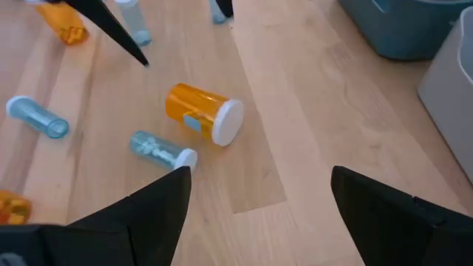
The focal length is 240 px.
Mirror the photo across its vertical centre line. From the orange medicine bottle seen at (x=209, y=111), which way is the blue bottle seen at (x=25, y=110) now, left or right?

right

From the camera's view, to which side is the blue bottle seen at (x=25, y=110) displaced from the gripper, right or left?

left

